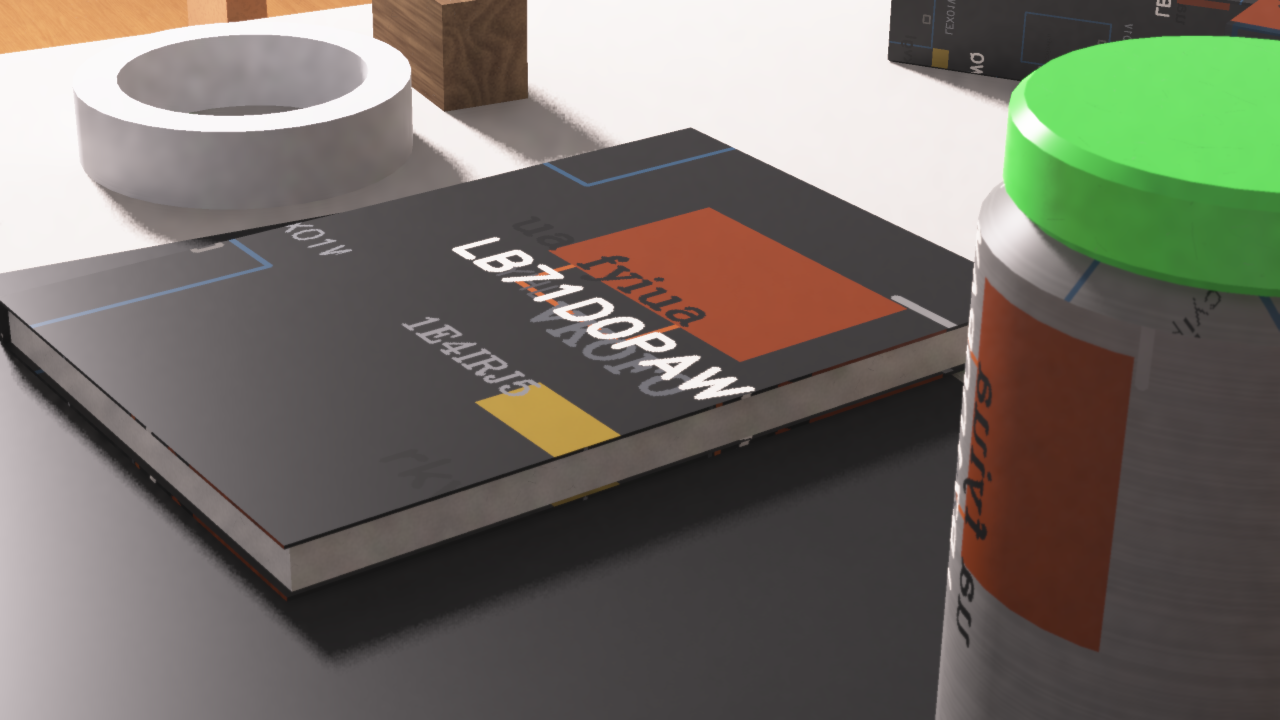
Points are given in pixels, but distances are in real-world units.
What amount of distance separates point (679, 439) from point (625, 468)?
0.016 m

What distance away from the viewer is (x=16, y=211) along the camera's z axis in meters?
0.679

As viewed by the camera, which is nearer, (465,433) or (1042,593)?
(1042,593)

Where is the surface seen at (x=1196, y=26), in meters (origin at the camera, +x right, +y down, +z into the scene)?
(0.181, -0.108, 0.762)

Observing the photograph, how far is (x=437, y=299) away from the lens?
23.30 inches

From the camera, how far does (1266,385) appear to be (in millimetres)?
316

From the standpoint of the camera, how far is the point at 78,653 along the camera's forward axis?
18.46 inches

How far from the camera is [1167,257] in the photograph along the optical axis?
317mm

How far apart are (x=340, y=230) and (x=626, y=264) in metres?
0.079

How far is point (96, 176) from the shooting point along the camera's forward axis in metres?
0.699

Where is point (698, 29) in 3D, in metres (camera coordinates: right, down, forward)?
(0.021, -0.118, 0.841)

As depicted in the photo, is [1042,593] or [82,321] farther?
[82,321]

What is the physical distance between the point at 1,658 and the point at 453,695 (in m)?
0.091

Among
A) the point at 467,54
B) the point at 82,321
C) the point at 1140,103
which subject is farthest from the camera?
the point at 467,54

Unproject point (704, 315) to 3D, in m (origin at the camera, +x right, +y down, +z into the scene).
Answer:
(0.016, -0.011, 0.586)

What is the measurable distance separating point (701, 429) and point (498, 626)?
8.6 centimetres

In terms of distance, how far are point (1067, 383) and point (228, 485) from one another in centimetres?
23.0

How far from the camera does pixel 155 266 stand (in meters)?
0.607

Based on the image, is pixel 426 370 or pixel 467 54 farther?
pixel 467 54

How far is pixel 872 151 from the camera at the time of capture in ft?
2.406

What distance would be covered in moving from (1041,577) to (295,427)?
229mm

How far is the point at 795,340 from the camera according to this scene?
57.4 cm

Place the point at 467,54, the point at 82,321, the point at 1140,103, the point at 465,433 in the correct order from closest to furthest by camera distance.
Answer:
1. the point at 1140,103
2. the point at 465,433
3. the point at 82,321
4. the point at 467,54
